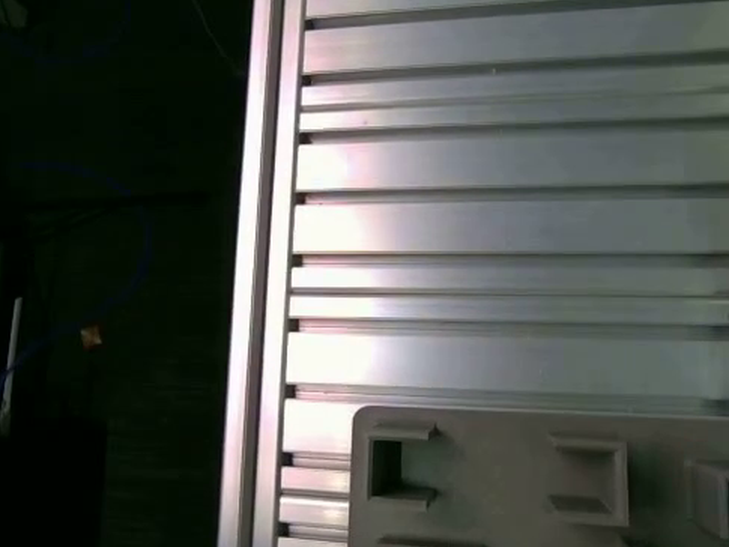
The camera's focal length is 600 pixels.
(1) What's the range from the camera to pixel [90, 111] (centimeters)? Answer in JSON.
Solution: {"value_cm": 126.2}
(2) Does pixel [562, 347] appear deeper in the image than pixel [48, 107]? Answer in JSON.
Solution: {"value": false}
(3) Could you check which is nearer to the camera, pixel [677, 54] or pixel [184, 328]? Answer in JSON.
Solution: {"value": "pixel [677, 54]"}
(4) what is distance of pixel [48, 23] to the camera
In centimeters, please. Answer in JSON.
Solution: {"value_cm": 128.9}
(5) From this vantage point, how far off is pixel [450, 331] (centimeters)? Answer in JSON.
Solution: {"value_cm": 34.6}
